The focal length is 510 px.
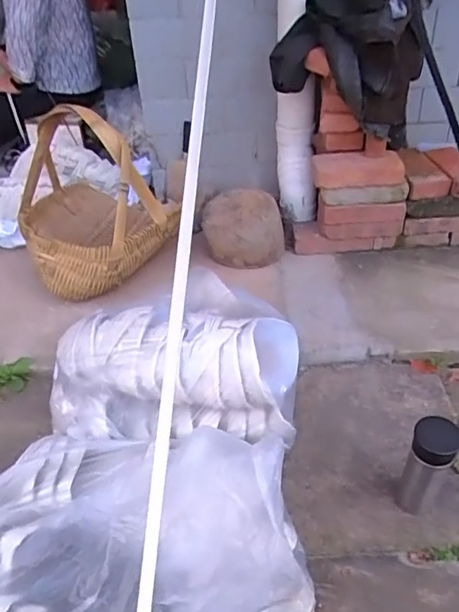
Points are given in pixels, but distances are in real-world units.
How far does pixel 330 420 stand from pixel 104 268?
0.67 meters

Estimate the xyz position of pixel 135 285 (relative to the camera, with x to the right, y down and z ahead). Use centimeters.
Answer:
(-25.8, -5.5, 144.3)

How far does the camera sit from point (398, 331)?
1288 mm

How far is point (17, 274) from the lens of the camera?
148.3 cm

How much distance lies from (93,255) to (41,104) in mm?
859

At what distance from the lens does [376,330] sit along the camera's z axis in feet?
4.33

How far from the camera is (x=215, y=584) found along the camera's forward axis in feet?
2.17

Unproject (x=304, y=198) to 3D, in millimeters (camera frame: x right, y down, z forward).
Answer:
(238, -338, 1639)

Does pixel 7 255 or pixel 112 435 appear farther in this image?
pixel 7 255

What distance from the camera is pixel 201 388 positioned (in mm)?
895

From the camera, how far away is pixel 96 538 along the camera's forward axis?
699mm

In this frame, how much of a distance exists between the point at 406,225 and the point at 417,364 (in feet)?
1.64

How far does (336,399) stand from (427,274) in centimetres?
53.8

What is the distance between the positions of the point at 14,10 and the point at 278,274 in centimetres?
114.0

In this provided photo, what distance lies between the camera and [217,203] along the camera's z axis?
1.56 m

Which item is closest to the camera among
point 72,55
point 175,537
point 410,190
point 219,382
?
point 175,537

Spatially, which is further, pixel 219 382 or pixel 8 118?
pixel 8 118

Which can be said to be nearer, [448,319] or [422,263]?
[448,319]

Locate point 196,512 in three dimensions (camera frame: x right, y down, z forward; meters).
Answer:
(-0.045, 0.280, 0.682)

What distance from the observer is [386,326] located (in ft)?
4.32

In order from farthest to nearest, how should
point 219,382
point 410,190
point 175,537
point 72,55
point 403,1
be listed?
point 72,55 → point 410,190 → point 403,1 → point 219,382 → point 175,537

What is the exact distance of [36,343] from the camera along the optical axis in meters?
1.31

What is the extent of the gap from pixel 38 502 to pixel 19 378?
530 mm
